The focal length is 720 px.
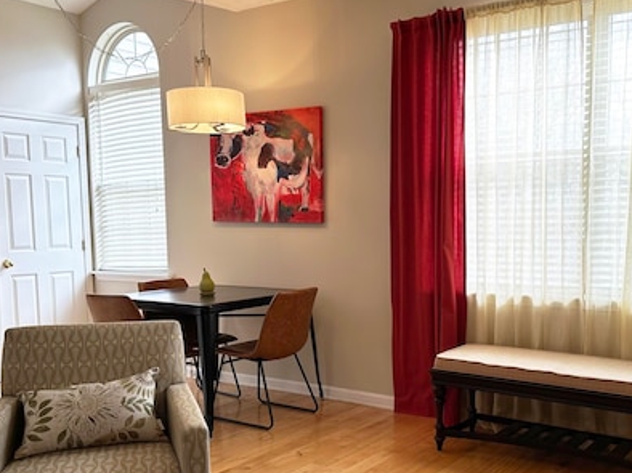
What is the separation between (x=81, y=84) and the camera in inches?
248

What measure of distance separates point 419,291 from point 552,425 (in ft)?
3.48

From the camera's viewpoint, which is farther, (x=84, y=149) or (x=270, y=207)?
(x=84, y=149)

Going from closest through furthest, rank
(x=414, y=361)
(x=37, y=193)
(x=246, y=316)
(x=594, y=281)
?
(x=594, y=281), (x=414, y=361), (x=246, y=316), (x=37, y=193)

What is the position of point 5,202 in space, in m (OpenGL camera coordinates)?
(-2.36, 0.25, -5.72)

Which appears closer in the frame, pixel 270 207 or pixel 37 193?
pixel 270 207

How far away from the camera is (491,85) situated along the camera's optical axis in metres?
3.91

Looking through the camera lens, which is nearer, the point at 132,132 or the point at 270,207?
the point at 270,207

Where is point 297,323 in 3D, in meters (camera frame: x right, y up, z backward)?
(-0.11, -0.52, -4.28)

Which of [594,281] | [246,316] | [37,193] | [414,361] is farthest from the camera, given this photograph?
[37,193]

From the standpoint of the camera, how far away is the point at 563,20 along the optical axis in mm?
3655

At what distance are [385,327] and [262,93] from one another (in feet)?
6.03

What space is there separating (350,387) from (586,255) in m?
1.80

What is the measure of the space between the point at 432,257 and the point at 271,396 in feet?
5.13

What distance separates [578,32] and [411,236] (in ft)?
4.61

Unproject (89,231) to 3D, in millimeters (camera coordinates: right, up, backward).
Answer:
(-1924, 31, -6301)

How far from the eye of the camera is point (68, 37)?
6207 mm

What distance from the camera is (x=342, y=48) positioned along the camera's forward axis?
4611 mm

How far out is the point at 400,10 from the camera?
435 centimetres

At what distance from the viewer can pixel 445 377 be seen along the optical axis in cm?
359

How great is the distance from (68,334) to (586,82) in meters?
2.67

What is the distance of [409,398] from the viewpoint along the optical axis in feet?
14.1

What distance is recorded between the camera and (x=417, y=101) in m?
4.16
